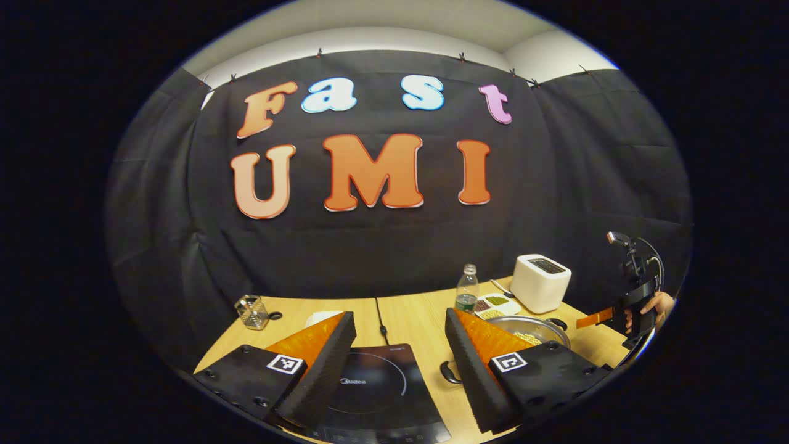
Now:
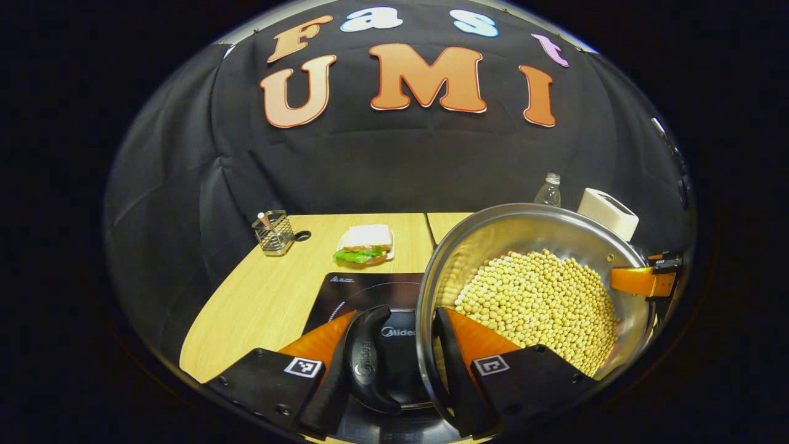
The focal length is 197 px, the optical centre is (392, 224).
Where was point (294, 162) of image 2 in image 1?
[263, 250]
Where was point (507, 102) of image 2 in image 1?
[443, 188]
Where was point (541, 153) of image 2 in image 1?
[476, 231]
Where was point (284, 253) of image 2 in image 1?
[262, 328]
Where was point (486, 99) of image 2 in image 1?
[423, 191]
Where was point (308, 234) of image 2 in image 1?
[280, 314]
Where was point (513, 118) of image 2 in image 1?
[448, 204]
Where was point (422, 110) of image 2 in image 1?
[368, 209]
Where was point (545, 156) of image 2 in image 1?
[480, 234]
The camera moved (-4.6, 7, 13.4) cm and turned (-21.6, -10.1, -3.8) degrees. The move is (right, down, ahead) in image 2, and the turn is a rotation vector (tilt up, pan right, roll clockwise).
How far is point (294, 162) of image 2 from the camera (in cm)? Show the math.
In image 1: (263, 250)
Lens distortion: too large to triangulate
Depth by eye ≈ 62.4 cm
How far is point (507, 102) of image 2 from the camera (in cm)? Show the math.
In image 1: (443, 188)
Lens distortion: too large to triangulate
Depth by eye ≈ 40.8 cm
